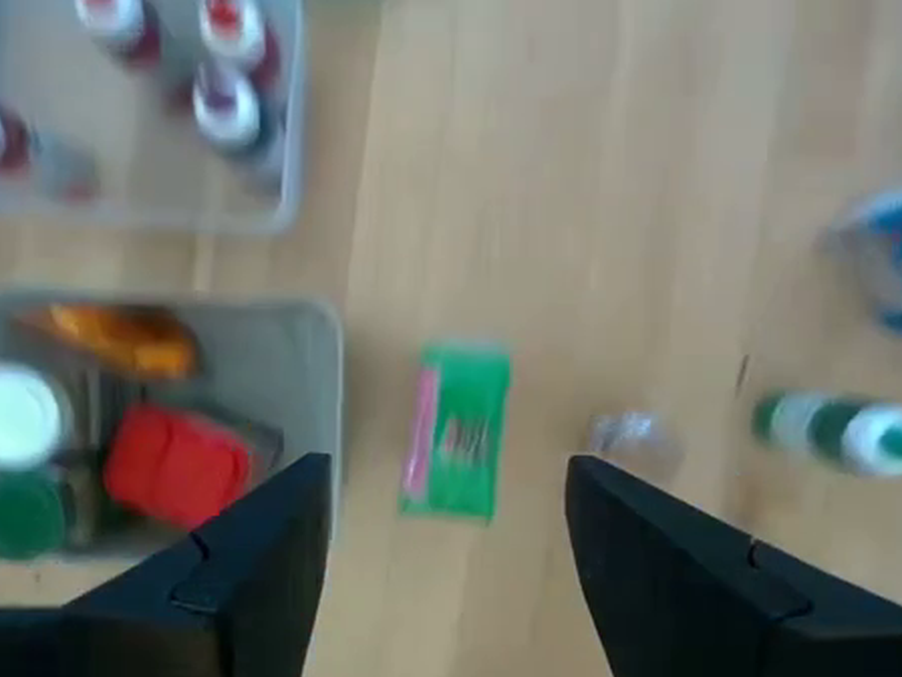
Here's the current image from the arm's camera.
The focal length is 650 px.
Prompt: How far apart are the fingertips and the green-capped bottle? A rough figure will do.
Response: approximately 0.27 meters

